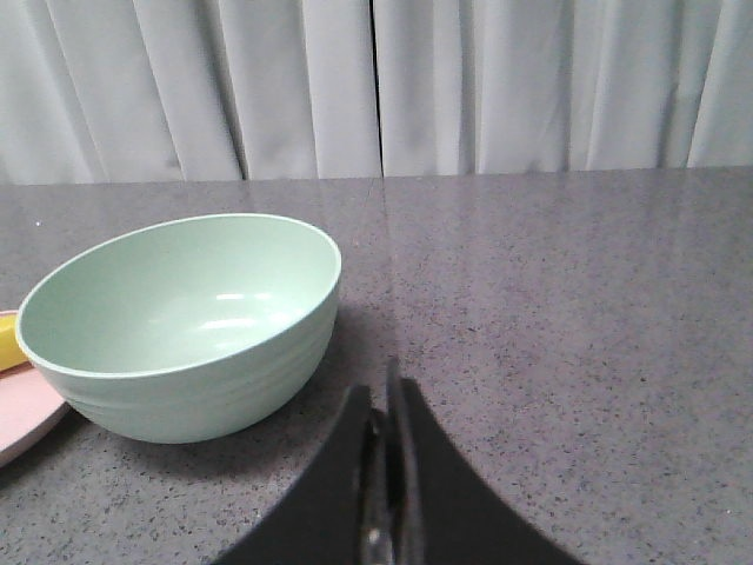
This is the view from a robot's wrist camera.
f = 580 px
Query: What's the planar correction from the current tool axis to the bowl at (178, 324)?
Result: You'd move 15.9cm to the left and 13.1cm down.
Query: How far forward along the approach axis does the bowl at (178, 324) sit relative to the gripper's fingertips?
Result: Something like 31.4cm.
